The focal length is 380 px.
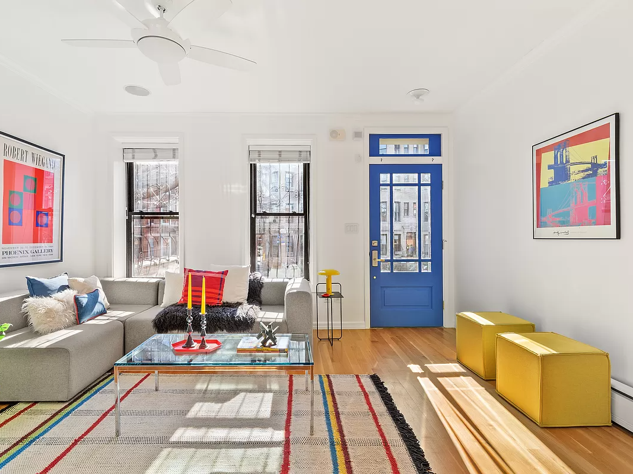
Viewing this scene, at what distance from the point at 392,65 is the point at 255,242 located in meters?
2.58

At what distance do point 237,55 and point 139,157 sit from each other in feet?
7.21

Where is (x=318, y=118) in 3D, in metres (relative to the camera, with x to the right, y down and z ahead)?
(0.03, -1.43, 4.56)

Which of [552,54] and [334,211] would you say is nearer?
[552,54]

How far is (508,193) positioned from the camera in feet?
11.4

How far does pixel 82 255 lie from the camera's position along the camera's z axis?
165 inches

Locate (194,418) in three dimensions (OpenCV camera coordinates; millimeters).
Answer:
(-734, 1097, 2257)

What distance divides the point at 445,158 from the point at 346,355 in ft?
8.75

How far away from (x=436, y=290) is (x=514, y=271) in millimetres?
1327

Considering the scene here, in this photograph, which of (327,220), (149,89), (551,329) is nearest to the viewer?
(551,329)

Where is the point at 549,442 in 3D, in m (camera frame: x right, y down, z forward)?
(1.25, 1.10, 2.03)

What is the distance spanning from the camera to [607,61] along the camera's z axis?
2.40 meters

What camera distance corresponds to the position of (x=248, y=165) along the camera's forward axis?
14.9 feet

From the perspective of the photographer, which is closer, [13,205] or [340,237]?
[13,205]

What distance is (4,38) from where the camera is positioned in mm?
2760

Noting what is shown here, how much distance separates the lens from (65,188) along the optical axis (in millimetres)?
3886

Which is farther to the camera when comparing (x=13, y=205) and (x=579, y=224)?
(x=13, y=205)

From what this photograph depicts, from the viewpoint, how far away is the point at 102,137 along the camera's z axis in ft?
14.6

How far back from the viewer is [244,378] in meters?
2.93

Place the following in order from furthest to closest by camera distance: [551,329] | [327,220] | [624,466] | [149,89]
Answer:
[327,220] → [149,89] → [551,329] → [624,466]

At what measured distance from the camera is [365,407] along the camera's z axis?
243cm

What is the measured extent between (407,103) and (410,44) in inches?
52.7

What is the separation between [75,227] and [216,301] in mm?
1858
